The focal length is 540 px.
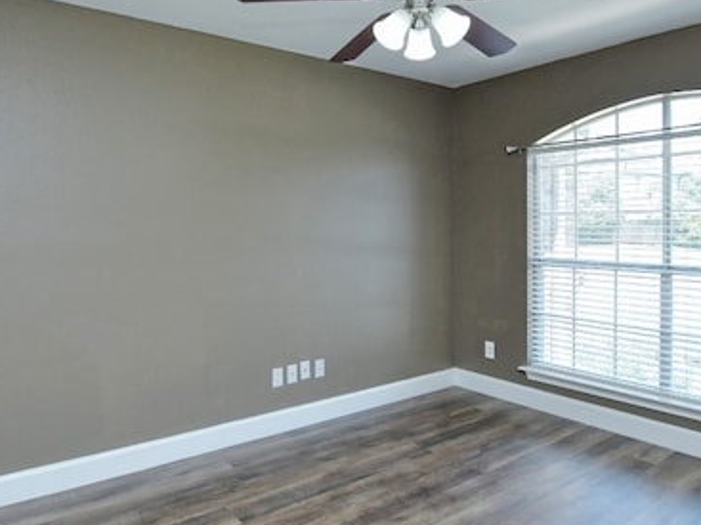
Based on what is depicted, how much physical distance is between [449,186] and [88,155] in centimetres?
287

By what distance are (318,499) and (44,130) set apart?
7.75 ft

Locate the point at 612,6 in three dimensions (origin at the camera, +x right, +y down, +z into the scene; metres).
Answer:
(1.43, -1.40, 2.86)

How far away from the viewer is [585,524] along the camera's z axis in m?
2.59

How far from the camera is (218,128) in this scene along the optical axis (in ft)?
11.1

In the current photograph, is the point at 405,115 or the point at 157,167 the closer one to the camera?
the point at 157,167

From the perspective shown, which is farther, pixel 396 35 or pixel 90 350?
pixel 90 350

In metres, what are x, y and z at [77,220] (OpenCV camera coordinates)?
(-1.46, -0.23, 2.92)

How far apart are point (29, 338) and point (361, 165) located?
95.3 inches

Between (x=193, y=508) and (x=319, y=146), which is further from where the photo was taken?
(x=319, y=146)

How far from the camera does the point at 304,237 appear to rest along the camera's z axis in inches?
150

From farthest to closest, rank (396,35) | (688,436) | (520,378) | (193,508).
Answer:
(520,378)
(688,436)
(193,508)
(396,35)

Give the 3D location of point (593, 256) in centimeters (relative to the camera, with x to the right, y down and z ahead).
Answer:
(170, -5, 379)

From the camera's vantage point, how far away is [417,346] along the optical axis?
4502 millimetres

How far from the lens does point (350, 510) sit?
2726 mm

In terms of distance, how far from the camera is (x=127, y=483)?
3.02 m

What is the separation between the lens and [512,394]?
4271 millimetres

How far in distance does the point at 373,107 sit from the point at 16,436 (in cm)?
308

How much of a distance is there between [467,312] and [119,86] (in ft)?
10.3

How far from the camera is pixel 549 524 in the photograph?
8.51 feet

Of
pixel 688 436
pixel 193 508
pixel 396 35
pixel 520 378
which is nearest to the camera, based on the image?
pixel 396 35

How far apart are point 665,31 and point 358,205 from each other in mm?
2286

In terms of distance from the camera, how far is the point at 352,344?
13.4ft
